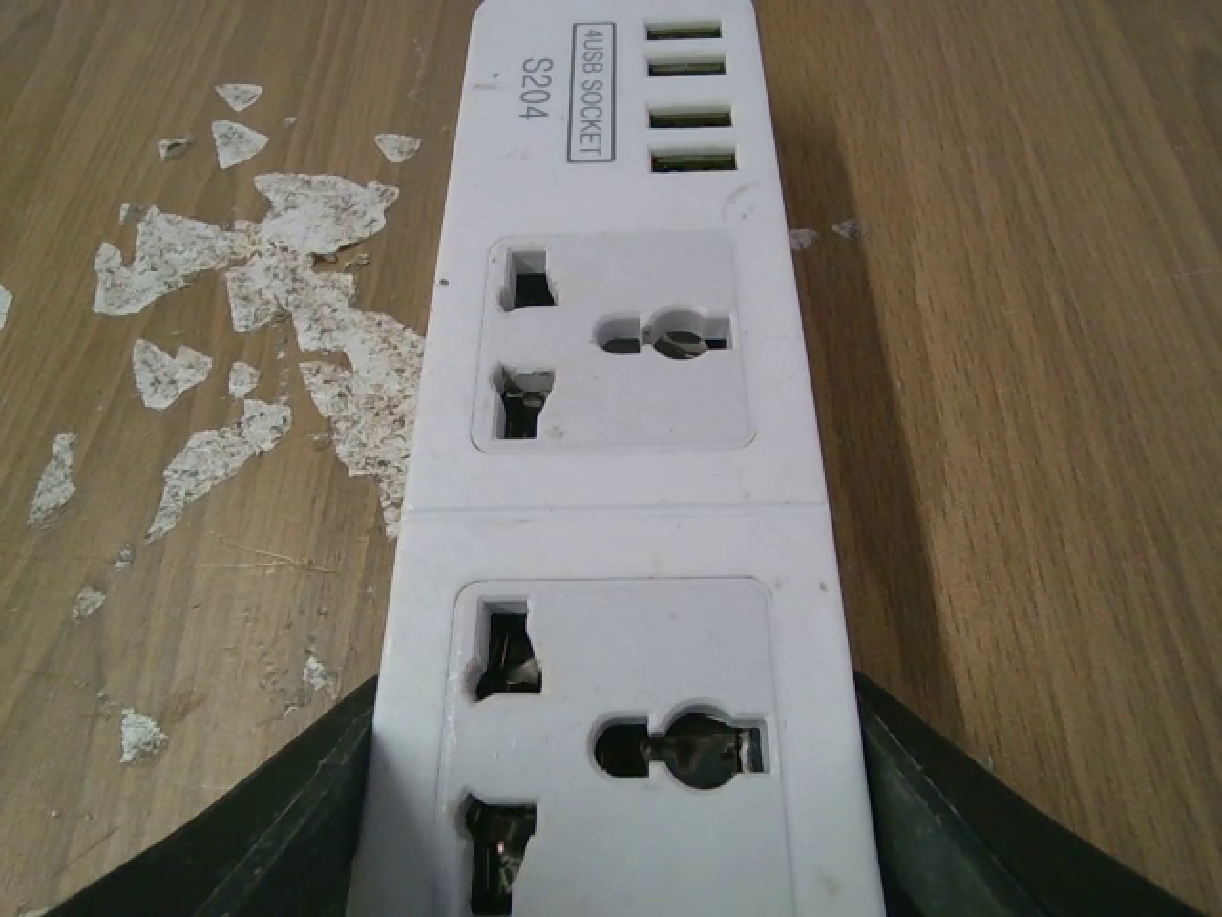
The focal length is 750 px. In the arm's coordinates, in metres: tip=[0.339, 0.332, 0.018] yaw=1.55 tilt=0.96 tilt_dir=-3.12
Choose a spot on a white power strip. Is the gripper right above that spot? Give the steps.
White power strip: at (611, 344)
Going straight down, the gripper lands at: (617, 718)
Error right in the picture: about 0.000 m
Error up in the picture: about 0.044 m
Picture right, in the arm's axes = (cos(yaw), sin(yaw)) = (cos(1.55), sin(1.55)) = (0.021, 1.000)
Picture up, in the arm's axes = (-sin(yaw), cos(yaw)) = (-1.000, 0.021)
Move = error right * picture right + error up * picture up = 0.000 * (0.021, 1.000) + 0.044 * (-1.000, 0.021) = (-0.044, 0.001) m
Target = tip + move = (0.339, 0.332) + (-0.044, 0.001) = (0.295, 0.333) m
Distance to move = sqrt((-0.044)^2 + 0.001^2) = 0.044 m
Lined up (within 0.02 m)? 0.044 >= 0.02, so no
